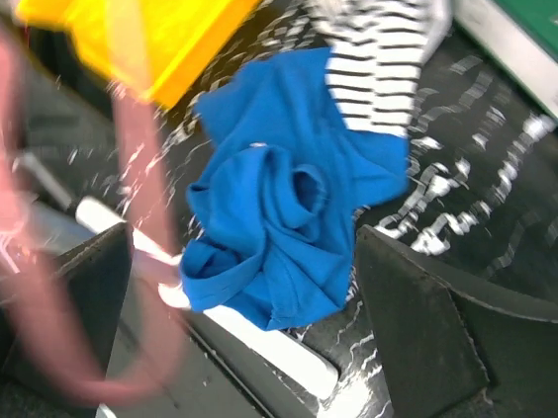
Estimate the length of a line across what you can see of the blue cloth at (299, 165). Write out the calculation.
True span ≈ 32.0 cm
Edges: (284, 327), (310, 49)
Apparent span = √((310 - 284)² + (327 - 49)²) = 279 px
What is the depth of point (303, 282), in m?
0.372
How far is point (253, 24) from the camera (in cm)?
54.1
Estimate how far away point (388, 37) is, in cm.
41.8
